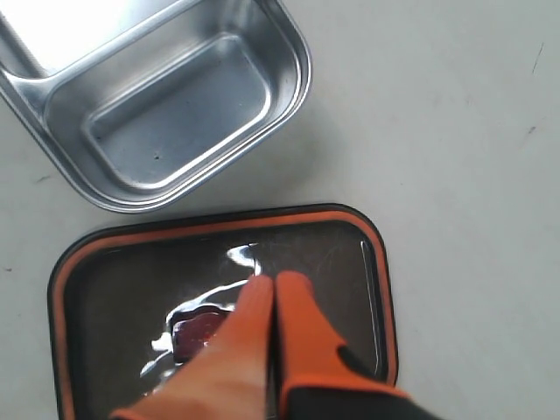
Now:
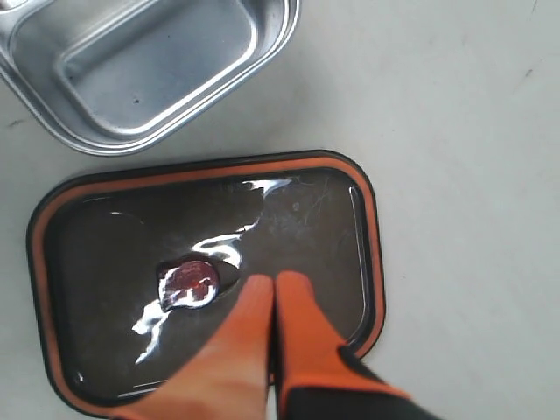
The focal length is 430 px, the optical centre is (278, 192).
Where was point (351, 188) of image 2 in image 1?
[362, 242]
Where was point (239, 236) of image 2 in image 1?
hidden
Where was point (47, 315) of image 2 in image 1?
[63, 367]
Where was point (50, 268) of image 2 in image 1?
[68, 319]
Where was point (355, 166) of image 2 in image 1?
[366, 219]
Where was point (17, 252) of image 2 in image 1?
[37, 303]
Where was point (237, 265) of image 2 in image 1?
hidden
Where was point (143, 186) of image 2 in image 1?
[161, 239]
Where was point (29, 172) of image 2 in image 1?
[53, 226]
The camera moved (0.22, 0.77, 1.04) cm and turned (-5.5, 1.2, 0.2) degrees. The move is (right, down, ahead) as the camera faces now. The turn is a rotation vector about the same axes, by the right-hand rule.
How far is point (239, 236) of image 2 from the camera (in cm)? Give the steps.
Same point in image 1: hidden, so can't triangulate
Depth by eye ≈ 29.3 cm
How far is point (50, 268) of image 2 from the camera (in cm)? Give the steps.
Same point in image 1: (68, 319)
Lens distortion: small
With the camera's turn undone = (68, 319) rotated by (5.5, -1.2, -0.2) degrees = (62, 277)
Parallax in x = 62 − 50 = 12 px
Pixels from centre = 62 − 278 = -216 px
Depth = (focal length × move right − pixels from centre × move ahead) / parallax = (430 × 0.22 − (-216) × 1.04) / 12 = (94.6 − (-224.64)) / 12 = 319.24 / 12 = 26.6 cm
